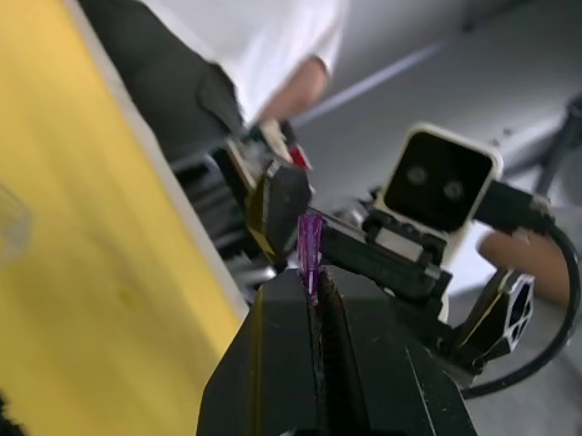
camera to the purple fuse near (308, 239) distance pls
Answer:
4.0 inches.
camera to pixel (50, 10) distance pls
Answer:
22.5 inches.
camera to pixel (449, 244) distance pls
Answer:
9.7 inches.
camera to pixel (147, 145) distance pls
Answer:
28.2 inches.
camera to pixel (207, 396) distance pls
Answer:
2.6 inches.
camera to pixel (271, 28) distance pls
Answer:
35.6 inches.
